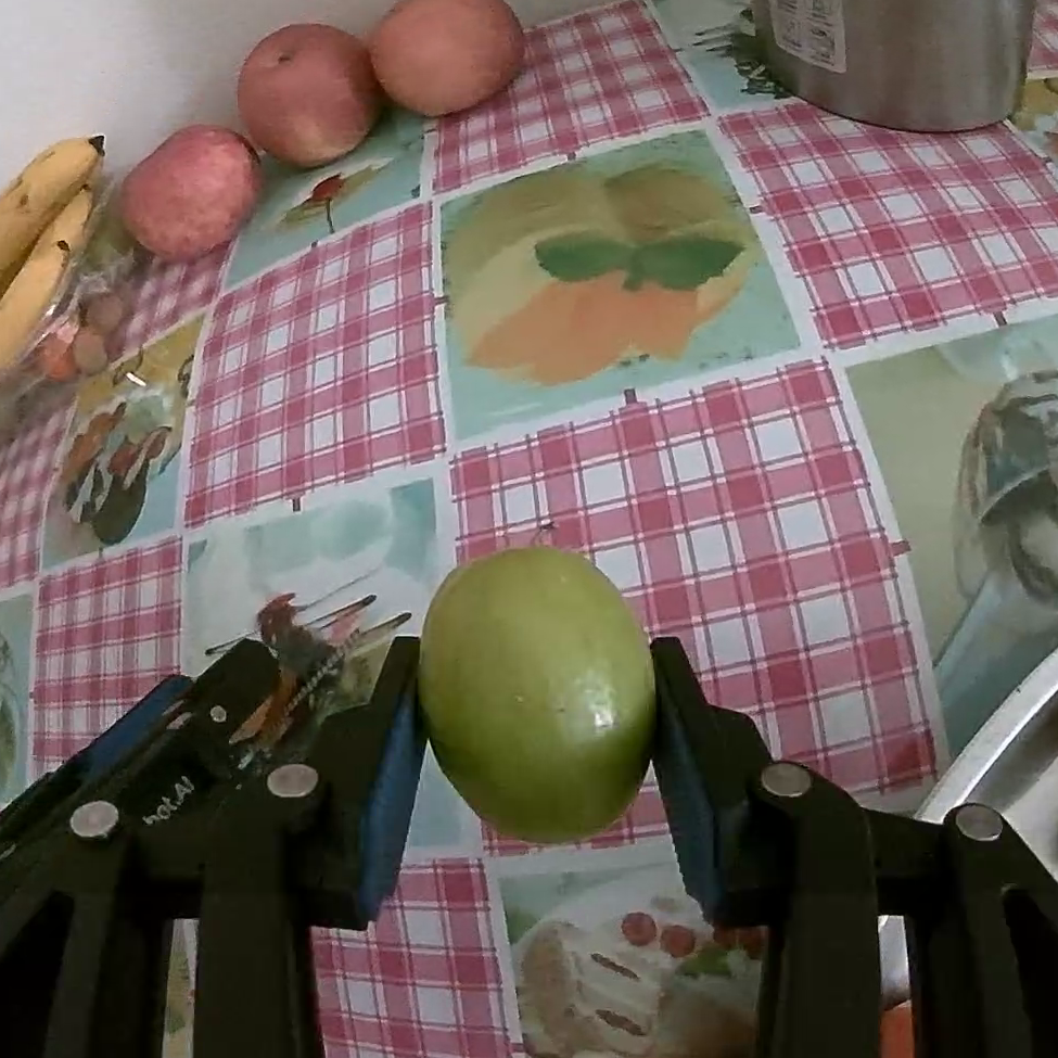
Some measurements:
Q: Depth comparison between the metal plate and the large oval green fruit: which is farther?
A: The metal plate.
Q: Does the large oval green fruit measure less than 6 centimeters from side to side?
A: Yes.
Q: Calculate the distance from the metal plate at pixel (1035, 761) to the large oval green fruit at pixel (535, 667).
A: Roughly 13.0 centimeters.
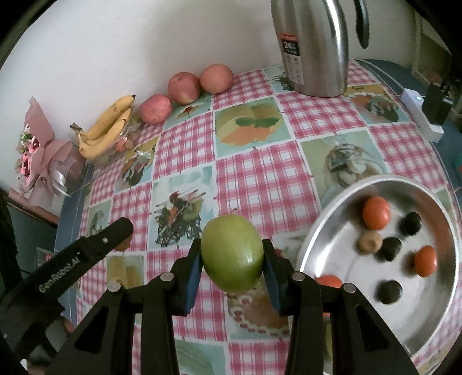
Q: Depth comparison between the steel bowl and the large oval green fruit: which is farther?
A: The steel bowl.
Q: Calculate the distance from the steel bowl at pixel (329, 249) to the large oval green fruit at pixel (231, 247).
A: Roughly 12.6 centimeters.
